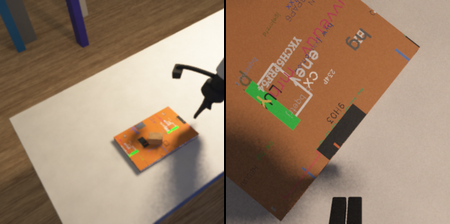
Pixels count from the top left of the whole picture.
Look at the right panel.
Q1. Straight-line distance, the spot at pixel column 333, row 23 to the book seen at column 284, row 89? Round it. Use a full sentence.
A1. Taking depth into account, the spot at pixel column 333, row 23 and the book seen at column 284, row 89 are 5 centimetres apart.

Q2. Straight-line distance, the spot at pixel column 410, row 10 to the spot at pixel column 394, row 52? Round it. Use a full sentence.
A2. Taking depth into account, the spot at pixel column 410, row 10 and the spot at pixel column 394, row 52 are 4 centimetres apart.

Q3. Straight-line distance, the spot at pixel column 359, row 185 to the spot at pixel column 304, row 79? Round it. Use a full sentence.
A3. Taking depth into account, the spot at pixel column 359, row 185 and the spot at pixel column 304, row 79 are 9 centimetres apart.

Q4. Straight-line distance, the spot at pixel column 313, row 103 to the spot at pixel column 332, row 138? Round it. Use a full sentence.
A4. Taking depth into account, the spot at pixel column 313, row 103 and the spot at pixel column 332, row 138 are 3 centimetres apart.

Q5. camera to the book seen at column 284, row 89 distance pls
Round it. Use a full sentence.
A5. The z-distance from the camera to the book seen at column 284, row 89 is 17 centimetres.

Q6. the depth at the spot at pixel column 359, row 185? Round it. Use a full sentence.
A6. From the viewpoint of this photo, the spot at pixel column 359, row 185 is 18 centimetres away.

